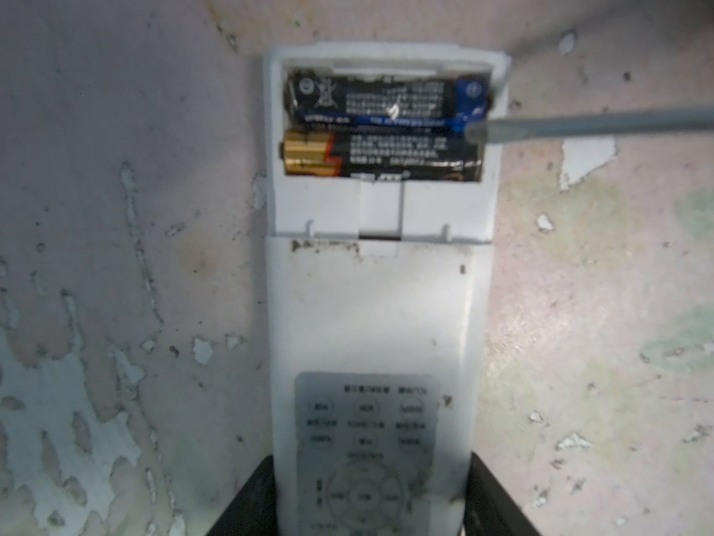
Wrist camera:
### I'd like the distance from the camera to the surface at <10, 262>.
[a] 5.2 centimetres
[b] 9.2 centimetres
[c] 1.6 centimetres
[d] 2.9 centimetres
[b] 9.2 centimetres

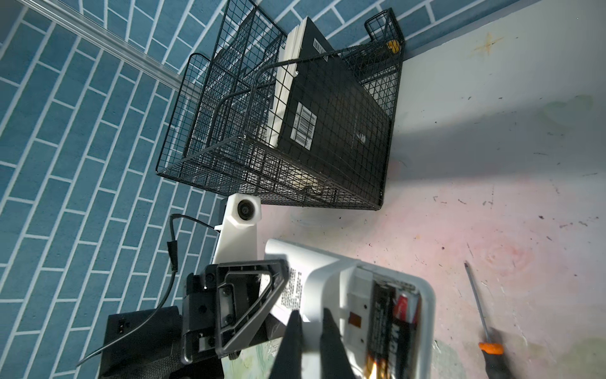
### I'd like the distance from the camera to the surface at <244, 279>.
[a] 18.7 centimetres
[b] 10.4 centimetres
[a] 18.7 centimetres

